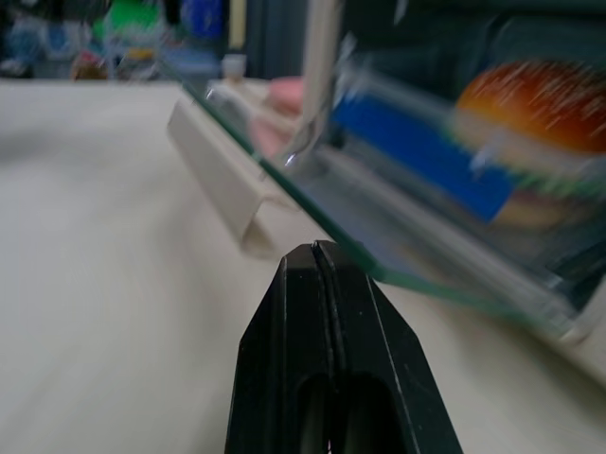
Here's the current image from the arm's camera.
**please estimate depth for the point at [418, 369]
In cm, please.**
~6.0 centimetres.

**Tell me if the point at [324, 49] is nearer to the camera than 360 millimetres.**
Yes.

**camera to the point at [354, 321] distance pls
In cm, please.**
~6.4 centimetres.

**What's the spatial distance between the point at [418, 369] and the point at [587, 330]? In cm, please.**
~14.3 centimetres.

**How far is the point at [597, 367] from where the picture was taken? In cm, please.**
~15.4 centimetres.

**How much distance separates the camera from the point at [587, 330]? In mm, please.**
~156 millimetres.

